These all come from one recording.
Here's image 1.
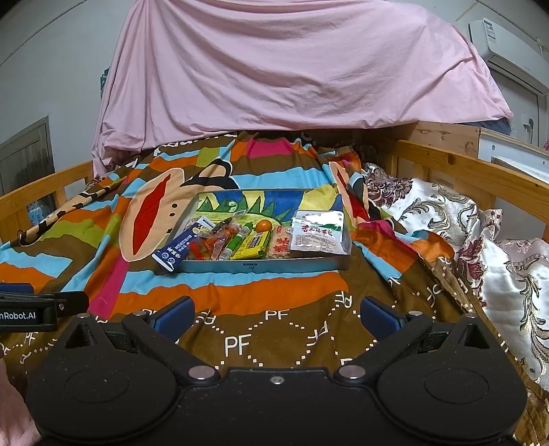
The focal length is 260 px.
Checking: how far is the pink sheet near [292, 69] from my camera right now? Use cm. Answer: 68.0
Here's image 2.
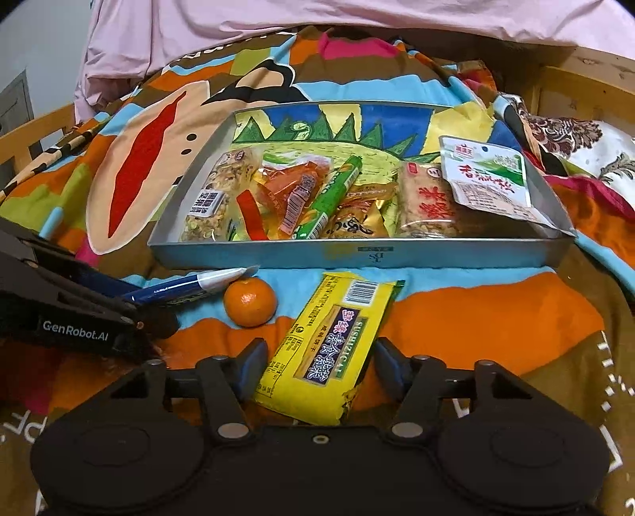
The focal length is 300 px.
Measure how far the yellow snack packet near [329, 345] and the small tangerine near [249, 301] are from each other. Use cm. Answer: 6.2
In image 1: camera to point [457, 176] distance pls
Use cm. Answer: 45.0
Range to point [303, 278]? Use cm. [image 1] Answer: 40.0
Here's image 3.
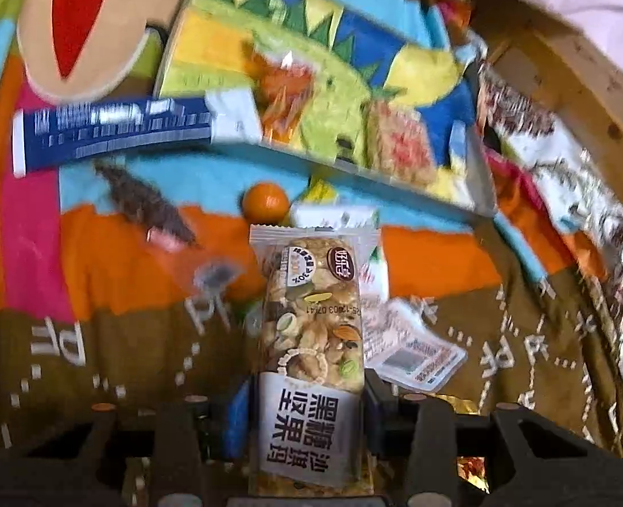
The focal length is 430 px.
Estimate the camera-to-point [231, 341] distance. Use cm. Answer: 21.7
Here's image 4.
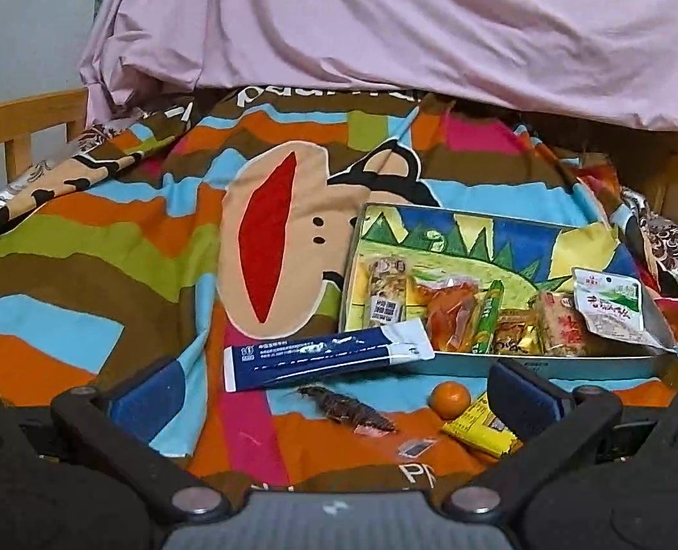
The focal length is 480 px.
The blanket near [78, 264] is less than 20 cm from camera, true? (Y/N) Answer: N.
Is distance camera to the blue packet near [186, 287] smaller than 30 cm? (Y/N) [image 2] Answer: Y.
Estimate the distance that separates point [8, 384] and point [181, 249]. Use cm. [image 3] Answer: 13.1
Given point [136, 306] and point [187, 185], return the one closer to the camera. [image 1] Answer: point [136, 306]
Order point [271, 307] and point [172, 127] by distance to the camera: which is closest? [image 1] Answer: point [271, 307]
